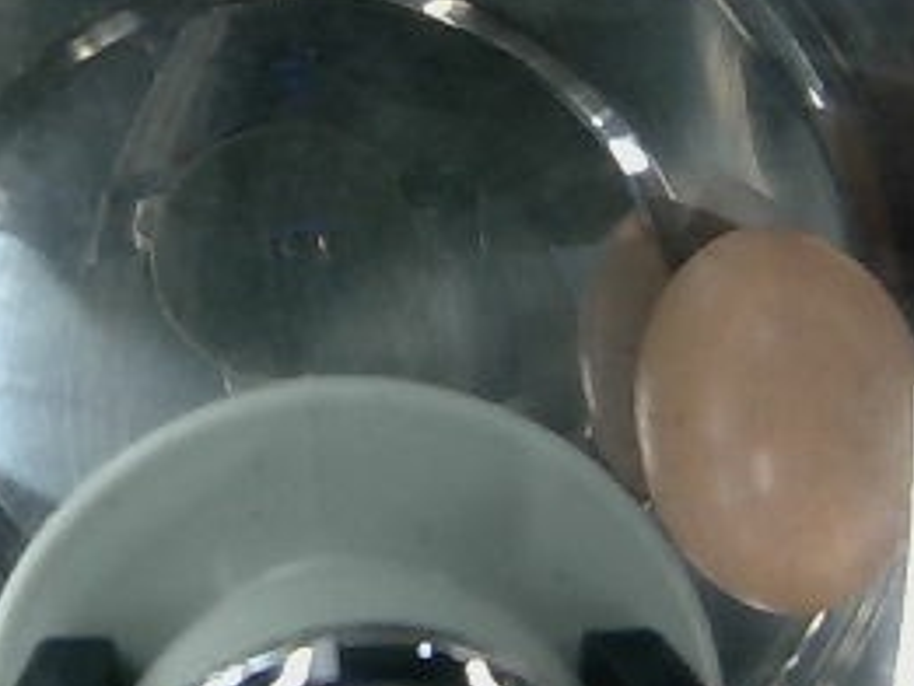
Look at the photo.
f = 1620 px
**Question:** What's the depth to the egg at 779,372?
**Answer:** Approx. 0.236 metres.

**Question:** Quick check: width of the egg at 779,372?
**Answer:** Approx. 0.039 metres.

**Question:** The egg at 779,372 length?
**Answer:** Approx. 0.056 metres.

